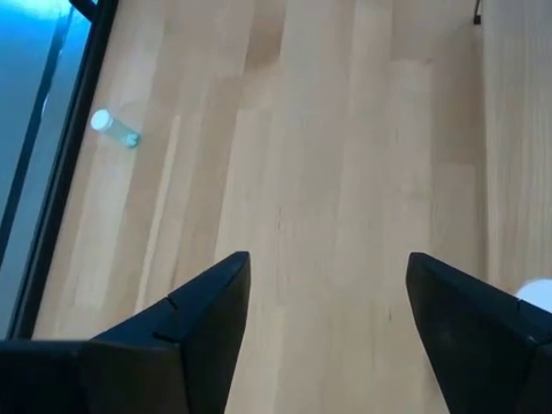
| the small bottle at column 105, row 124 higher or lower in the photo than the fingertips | higher |
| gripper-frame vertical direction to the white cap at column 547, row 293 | down |
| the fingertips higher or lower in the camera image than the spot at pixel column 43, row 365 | higher |
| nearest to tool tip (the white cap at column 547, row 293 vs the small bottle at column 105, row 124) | the white cap |
